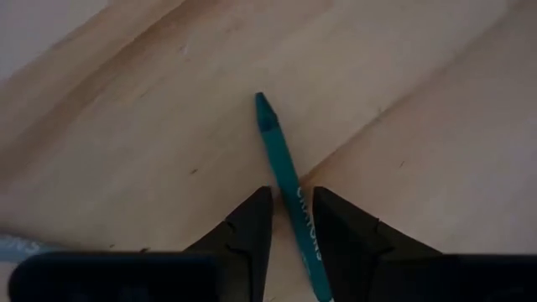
The side offset from the fingertips to the teal paper-wrapped crayon at 289,189 works out to 0.1 inches left.
